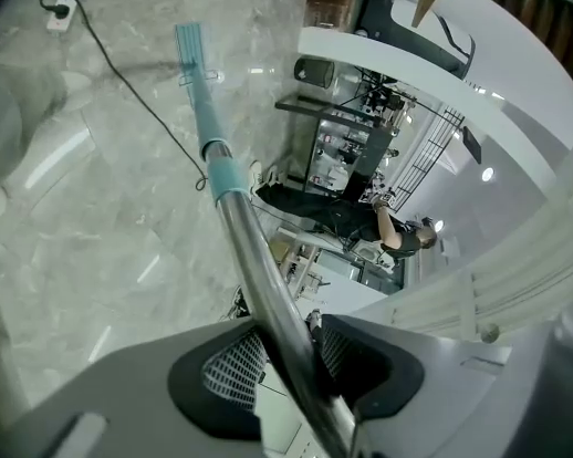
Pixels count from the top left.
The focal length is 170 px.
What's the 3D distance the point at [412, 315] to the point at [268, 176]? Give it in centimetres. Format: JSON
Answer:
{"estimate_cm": 335}
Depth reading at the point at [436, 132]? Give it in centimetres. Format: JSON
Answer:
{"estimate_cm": 454}
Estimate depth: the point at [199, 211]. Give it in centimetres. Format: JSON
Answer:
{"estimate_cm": 92}
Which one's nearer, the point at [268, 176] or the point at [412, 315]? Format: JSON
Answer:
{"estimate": "point at [268, 176]"}
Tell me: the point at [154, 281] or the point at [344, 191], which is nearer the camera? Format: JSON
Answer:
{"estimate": "point at [154, 281]"}
